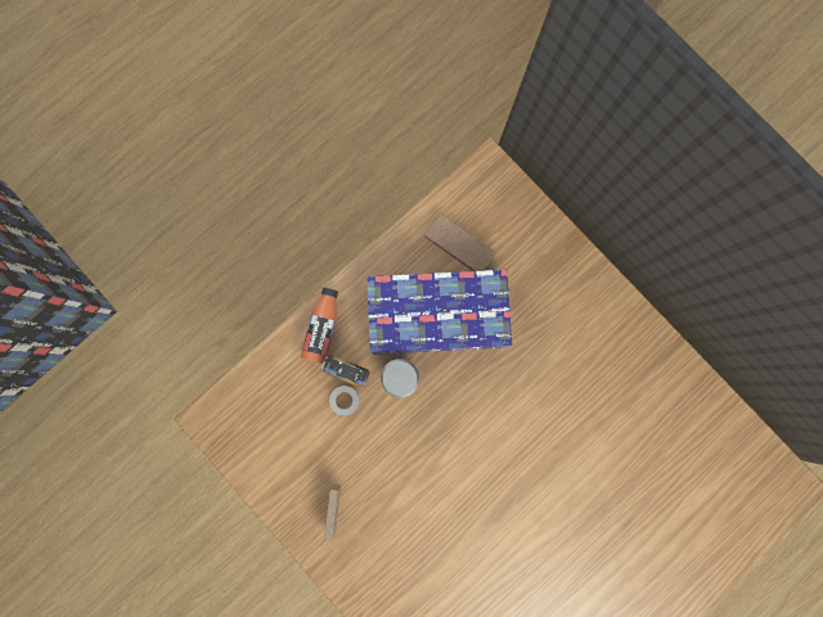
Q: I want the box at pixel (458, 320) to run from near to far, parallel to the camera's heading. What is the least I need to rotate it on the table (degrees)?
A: 86
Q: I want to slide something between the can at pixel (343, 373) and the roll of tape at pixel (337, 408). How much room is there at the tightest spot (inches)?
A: 0.3
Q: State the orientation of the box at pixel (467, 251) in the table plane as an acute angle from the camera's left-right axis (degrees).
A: 36
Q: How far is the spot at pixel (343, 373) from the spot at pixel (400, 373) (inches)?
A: 4.2
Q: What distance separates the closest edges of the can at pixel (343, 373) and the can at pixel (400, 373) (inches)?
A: 0.9
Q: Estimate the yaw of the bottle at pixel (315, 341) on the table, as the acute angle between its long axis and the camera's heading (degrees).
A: 12
